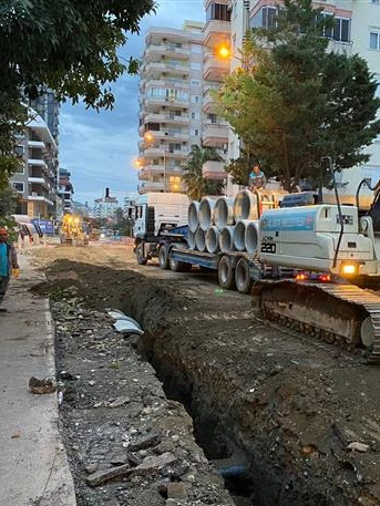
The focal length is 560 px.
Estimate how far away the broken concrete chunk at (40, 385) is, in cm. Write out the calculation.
Edges: (28, 385), (56, 387)
Actual size ≈ 28.7 cm
Size in pixels = √((56 − 28)² + (387 − 385)²) = 28 px
Distance = focal length × actual size ÷ size in pixels = 560 × 28.7 ÷ 28 = 574.0 cm
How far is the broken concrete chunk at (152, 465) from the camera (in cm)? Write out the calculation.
Edges: (132, 473), (176, 457)
Actual size ≈ 35.2 cm
Size in pixels = √((176 − 132)² + (473 − 457)²) = 47 px
Distance = focal length × actual size ÷ size in pixels = 560 × 35.2 ÷ 47 = 419.4 cm
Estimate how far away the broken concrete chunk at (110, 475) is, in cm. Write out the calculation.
Edges: (87, 483), (132, 466)
Actual size ≈ 34.9 cm
Size in pixels = √((132 − 87)² + (483 − 466)²) = 48 px
Distance = focal length × actual size ÷ size in pixels = 560 × 34.9 ÷ 48 = 407.2 cm
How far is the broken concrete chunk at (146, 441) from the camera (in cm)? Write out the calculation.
Edges: (127, 447), (161, 437)
Actual size ≈ 29.9 cm
Size in pixels = √((161 − 127)² + (447 − 437)²) = 35 px
Distance = focal length × actual size ÷ size in pixels = 560 × 29.9 ÷ 35 = 478.4 cm
